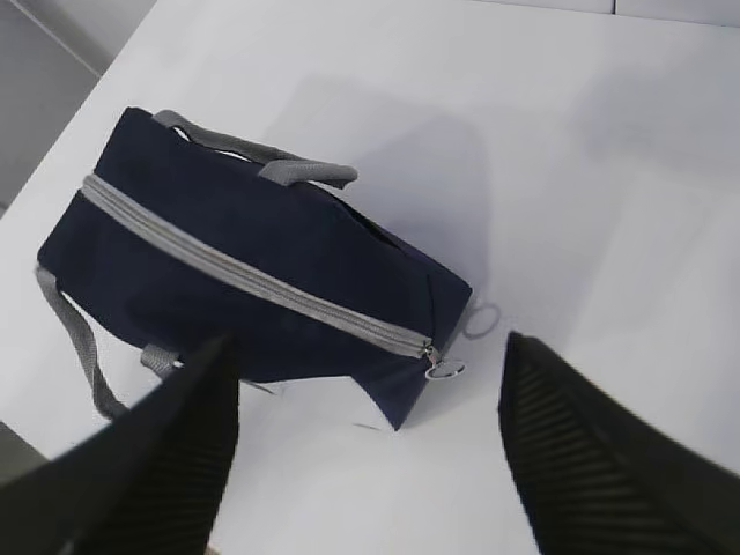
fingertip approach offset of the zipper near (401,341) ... 186 mm.
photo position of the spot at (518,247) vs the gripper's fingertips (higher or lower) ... Higher.
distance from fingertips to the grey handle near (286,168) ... 211 mm.
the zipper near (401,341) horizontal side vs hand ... Right.
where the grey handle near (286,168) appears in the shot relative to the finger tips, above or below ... Above.
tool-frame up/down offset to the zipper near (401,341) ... Down 112 mm.
